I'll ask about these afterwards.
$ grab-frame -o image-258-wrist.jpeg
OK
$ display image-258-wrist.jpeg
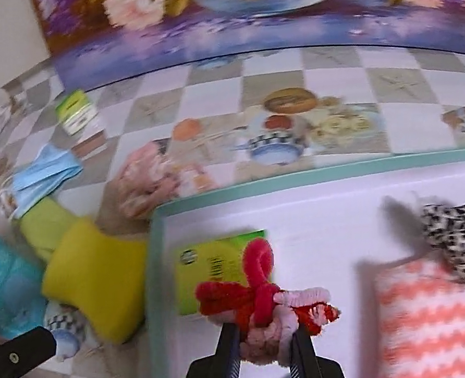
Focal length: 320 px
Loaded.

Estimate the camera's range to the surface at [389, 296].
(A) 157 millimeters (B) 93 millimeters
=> (A)
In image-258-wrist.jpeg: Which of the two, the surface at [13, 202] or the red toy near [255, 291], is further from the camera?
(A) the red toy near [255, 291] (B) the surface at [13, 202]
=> (B)
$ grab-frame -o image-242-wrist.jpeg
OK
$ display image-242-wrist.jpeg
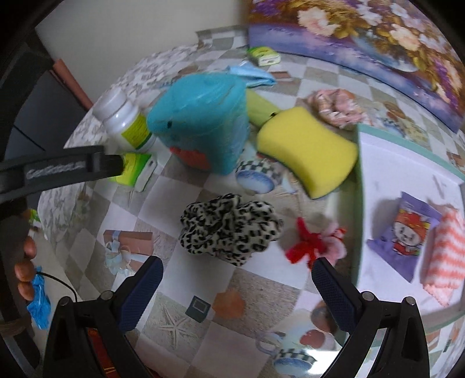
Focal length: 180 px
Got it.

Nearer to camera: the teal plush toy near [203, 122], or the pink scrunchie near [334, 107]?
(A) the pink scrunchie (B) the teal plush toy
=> (B)
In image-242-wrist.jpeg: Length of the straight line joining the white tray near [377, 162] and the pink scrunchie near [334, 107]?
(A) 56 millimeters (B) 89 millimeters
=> (B)
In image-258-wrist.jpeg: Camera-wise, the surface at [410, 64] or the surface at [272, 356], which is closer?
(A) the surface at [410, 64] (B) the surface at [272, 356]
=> (B)
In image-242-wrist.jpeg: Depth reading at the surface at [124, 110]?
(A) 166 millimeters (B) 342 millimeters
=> (A)
